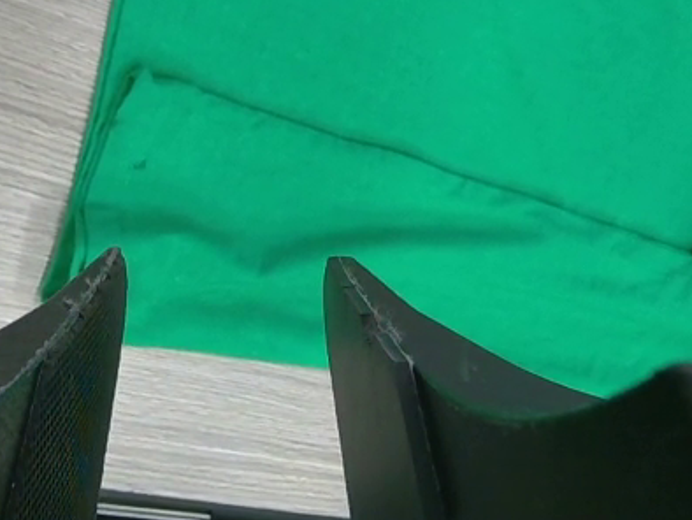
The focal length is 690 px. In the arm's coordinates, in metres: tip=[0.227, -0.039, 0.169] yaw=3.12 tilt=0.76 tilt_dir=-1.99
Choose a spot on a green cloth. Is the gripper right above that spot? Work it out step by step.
Green cloth: pixel (441, 37)
Where the gripper would land: (103, 157)
Offset right in the picture ≈ 0.166 m
Offset up in the picture ≈ 0.052 m
Picture right, in the arm's axes = (cos(yaw), sin(yaw)) = (cos(3.12), sin(3.12)) = (-1.000, 0.022)
Picture up, in the arm's axes = (-sin(yaw), cos(yaw)) = (-0.022, -1.000)
Move = offset right × picture right + offset up × picture up = 0.166 × (-1.000, 0.022) + 0.052 × (-0.022, -1.000) = (-0.167, -0.048) m
Target = tip + move = (0.227, -0.039) + (-0.167, -0.048) = (0.060, -0.087) m
Length of the move = √((-0.167)² + (-0.048)²) = 0.174 m
Lined up (within 0.02 m)? 0.174 ≥ 0.02, so no
